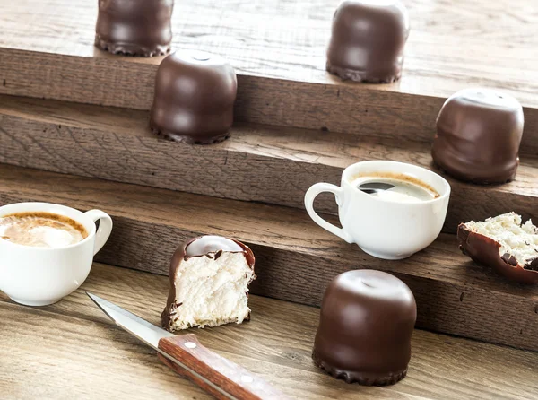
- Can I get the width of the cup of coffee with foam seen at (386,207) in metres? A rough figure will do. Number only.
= 0.06
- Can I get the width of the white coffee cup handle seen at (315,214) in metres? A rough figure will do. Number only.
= 0.02
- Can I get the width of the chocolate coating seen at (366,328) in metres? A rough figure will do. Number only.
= 0.05
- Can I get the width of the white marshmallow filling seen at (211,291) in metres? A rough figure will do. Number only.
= 0.05
